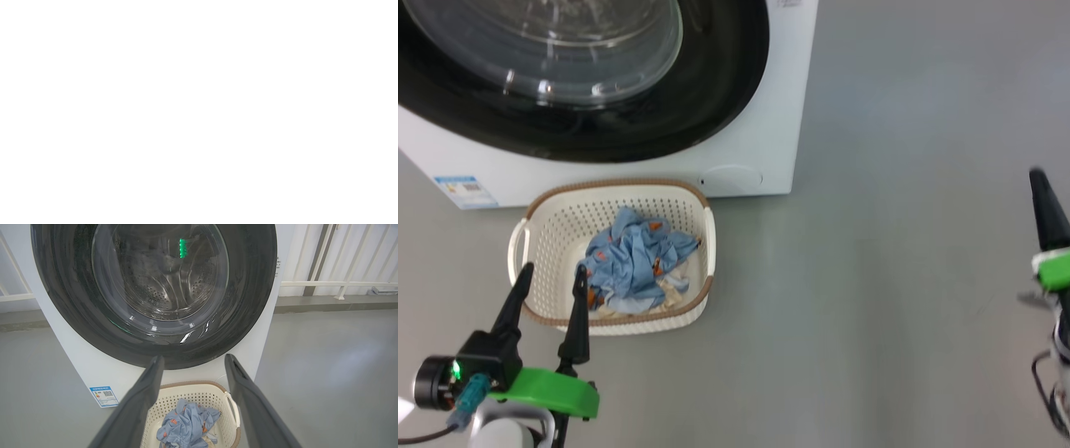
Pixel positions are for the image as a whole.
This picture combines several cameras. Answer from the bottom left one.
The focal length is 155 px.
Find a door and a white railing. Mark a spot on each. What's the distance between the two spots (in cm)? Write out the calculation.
Door: at (252, 302), depth ≈ 35.8 cm
White railing: at (342, 282), depth ≈ 135.4 cm
Gap in the image plane ≈ 123.6 cm
Depth gap = 135.4 − 35.8 = 99.6 cm
Distance = √(gap in the image plane² + depth gap²) = √(123.6² + 99.6²) = 158.7 cm
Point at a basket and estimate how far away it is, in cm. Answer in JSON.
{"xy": [192, 396], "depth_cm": 51.5}
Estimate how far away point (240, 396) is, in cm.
7.7
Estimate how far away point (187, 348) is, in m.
0.409
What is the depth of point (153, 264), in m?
0.359
